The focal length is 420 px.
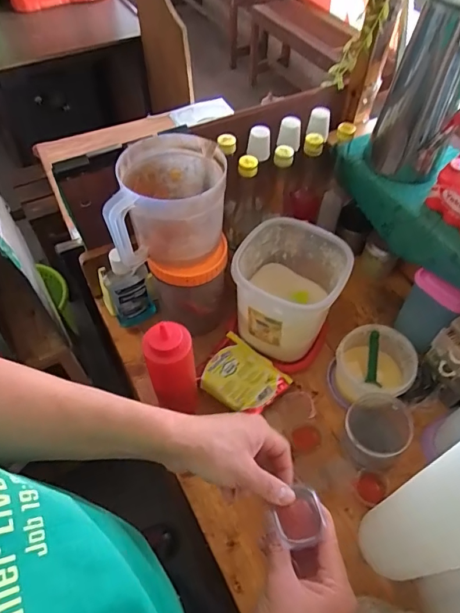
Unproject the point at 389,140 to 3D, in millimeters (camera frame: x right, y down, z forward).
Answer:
(260, -269, 685)

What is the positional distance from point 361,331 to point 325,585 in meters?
0.398

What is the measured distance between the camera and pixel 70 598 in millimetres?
264

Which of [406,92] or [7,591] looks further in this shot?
[406,92]

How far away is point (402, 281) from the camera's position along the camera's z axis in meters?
0.839

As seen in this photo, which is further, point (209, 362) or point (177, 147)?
point (209, 362)

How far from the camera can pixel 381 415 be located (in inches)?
26.49

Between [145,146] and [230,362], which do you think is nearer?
[145,146]

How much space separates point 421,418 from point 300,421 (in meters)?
0.201

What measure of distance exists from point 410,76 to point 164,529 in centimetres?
82.3

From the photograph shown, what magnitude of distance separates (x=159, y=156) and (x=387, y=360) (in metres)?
0.480

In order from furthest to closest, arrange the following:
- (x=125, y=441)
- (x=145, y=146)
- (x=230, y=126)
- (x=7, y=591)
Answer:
(x=230, y=126)
(x=145, y=146)
(x=125, y=441)
(x=7, y=591)

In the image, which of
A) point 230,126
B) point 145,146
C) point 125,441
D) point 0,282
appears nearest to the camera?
point 125,441

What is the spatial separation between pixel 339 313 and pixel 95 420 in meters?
0.556

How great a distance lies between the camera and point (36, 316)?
3.071ft

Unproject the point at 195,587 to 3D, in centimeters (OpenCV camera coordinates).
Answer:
(-5.6, 46.3, 69.4)

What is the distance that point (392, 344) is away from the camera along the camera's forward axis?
677 millimetres

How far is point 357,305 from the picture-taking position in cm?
82.0

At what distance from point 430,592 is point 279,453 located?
30.4 cm

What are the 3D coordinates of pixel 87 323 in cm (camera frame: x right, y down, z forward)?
(-62.4, 7.5, 188.3)

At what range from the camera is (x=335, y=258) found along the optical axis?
676 mm

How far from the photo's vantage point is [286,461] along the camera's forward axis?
43.1 cm

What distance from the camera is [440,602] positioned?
1.675 feet
